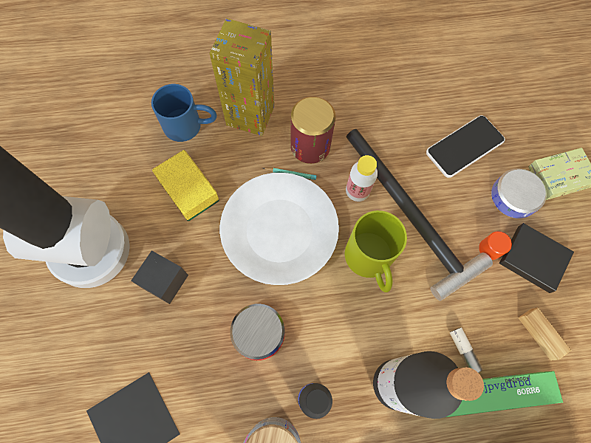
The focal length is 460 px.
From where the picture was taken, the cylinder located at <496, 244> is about 759mm away.
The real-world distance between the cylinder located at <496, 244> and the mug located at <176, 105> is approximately 621mm.
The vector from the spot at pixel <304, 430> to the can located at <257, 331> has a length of 164mm.
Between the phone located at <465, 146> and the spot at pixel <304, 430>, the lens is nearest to the spot at pixel <304, 430>.
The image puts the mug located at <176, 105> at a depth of 867mm.
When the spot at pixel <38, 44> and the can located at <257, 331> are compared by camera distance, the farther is the spot at pixel <38, 44>.
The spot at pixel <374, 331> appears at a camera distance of 749mm.
